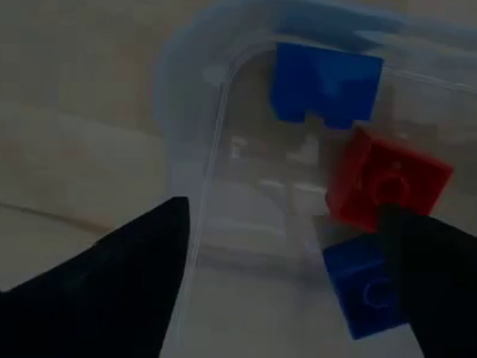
1. Please tell me how long the blue block @ <325, 83> is.
about 3.3 cm
2. Give your best guess for how wide the blue block @ <325, 83> is.
about 2.1 cm
